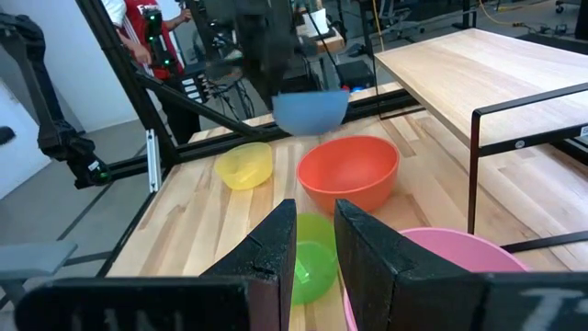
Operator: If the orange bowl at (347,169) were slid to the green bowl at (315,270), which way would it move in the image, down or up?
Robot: Down.
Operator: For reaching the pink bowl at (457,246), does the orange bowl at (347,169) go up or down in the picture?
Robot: Down.
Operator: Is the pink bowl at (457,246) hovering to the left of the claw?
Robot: No.
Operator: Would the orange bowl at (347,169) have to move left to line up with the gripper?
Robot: Yes.
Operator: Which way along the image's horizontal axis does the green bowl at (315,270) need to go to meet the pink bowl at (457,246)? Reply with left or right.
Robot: Right.
